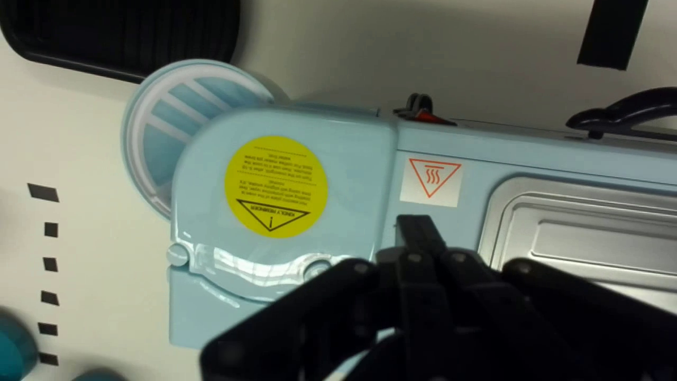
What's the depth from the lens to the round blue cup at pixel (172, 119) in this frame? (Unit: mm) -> 270 millimetres
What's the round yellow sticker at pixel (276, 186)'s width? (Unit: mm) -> 65 millimetres
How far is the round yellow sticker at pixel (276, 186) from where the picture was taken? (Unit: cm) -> 23.9 centimetres
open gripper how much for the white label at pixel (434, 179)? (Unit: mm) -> 35 millimetres
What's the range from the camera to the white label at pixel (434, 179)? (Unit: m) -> 0.236 metres
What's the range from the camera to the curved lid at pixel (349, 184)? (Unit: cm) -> 23.5 centimetres
